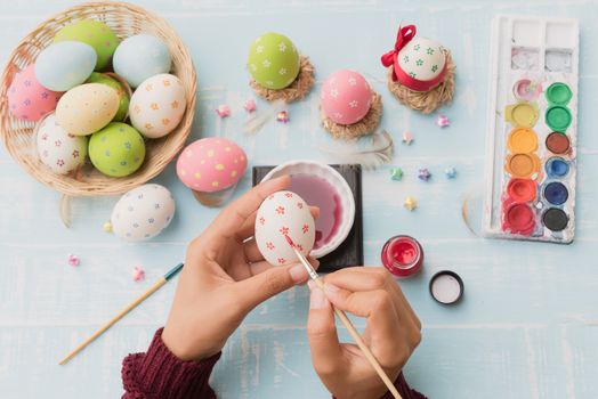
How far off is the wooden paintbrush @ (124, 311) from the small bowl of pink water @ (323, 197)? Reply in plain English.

Between the small bowl of pink water @ (323, 197) and the wooden paintbrush @ (124, 311), the distance is 0.191m.

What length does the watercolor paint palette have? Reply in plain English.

The estimate for the length of the watercolor paint palette is 0.185m.

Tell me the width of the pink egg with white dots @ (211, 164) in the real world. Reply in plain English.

Width-wise, the pink egg with white dots @ (211, 164) comes in at 0.043m.

